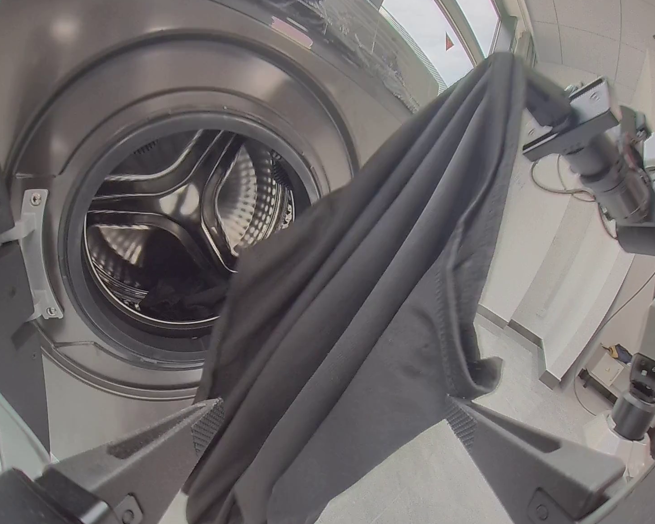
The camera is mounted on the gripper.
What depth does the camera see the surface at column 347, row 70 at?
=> Roughly 232 mm.
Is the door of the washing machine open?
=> Yes, it is open.
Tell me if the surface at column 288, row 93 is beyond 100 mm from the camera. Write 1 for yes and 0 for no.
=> 1
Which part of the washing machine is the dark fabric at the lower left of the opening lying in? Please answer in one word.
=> Drum
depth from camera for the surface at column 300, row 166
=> Roughly 267 mm.
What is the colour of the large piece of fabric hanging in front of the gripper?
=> The large piece of fabric is dark grey.
